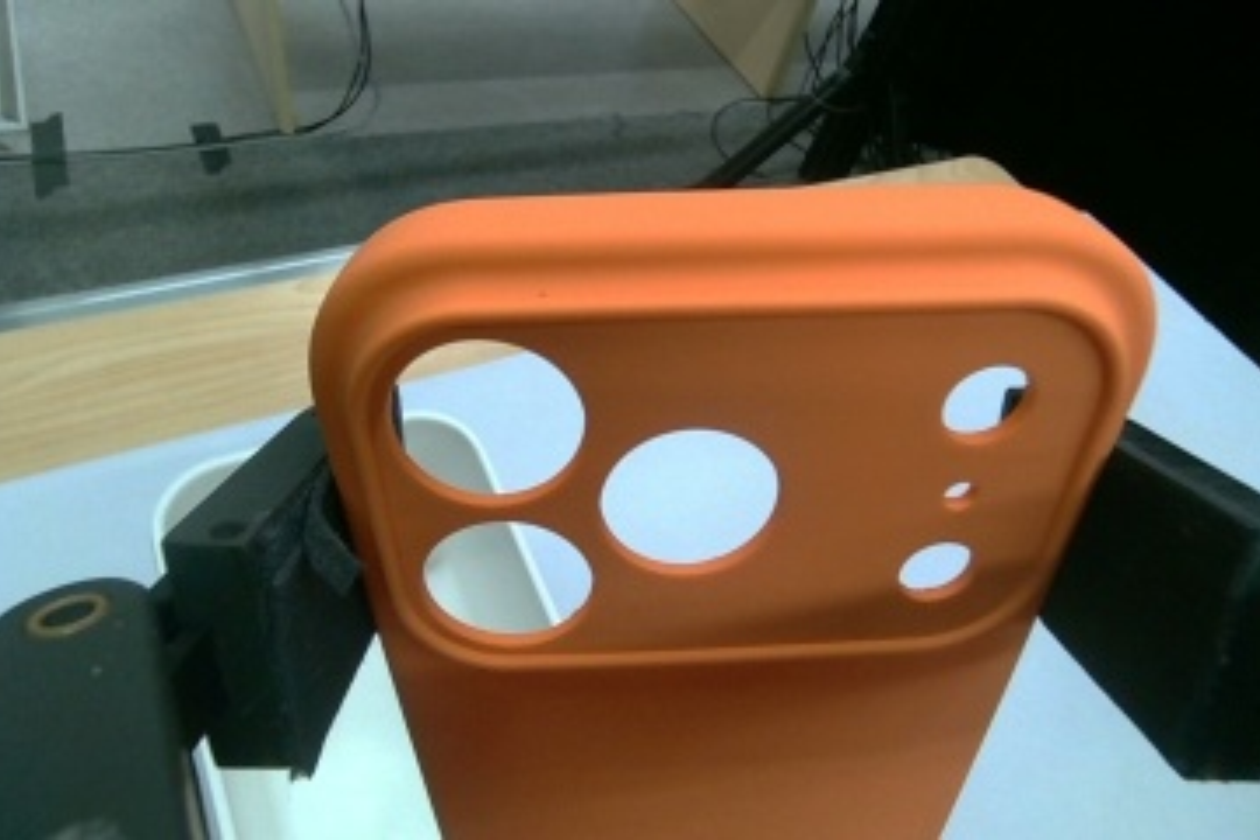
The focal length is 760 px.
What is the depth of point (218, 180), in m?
1.42
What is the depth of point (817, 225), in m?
0.06
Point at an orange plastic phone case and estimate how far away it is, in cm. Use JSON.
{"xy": [757, 698], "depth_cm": 9.0}
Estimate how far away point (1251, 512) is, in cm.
6.7
